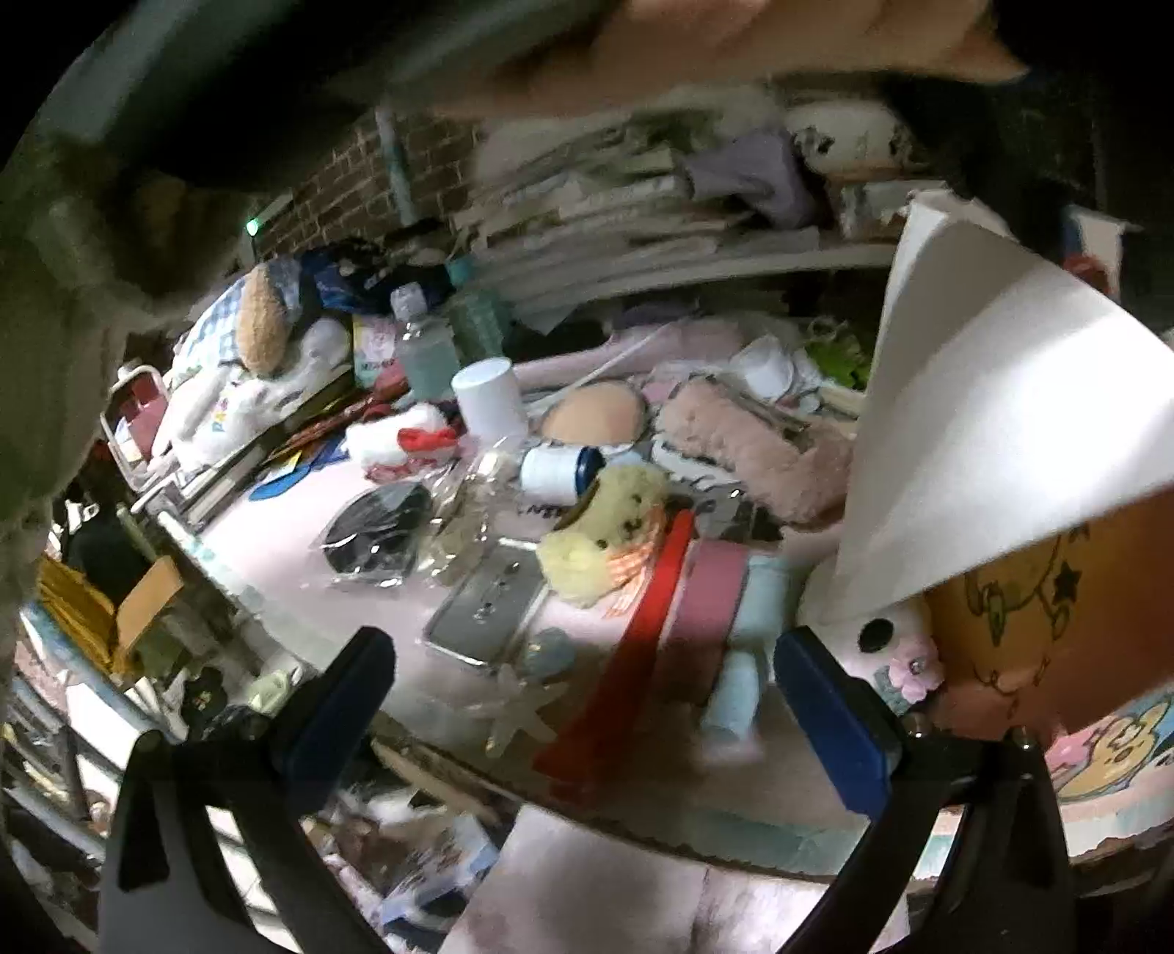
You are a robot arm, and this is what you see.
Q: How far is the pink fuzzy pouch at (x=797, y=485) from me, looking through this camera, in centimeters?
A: Around 17 cm.
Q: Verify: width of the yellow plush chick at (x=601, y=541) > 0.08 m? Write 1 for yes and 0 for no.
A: 0
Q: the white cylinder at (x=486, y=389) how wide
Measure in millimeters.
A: Something like 38 mm.
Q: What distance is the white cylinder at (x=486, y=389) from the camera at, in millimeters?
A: Depth: 257 mm.
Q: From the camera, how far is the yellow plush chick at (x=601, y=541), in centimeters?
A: That's 17 cm.
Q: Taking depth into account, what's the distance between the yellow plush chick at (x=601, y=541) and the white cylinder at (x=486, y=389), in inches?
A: Around 5 in, point to point.
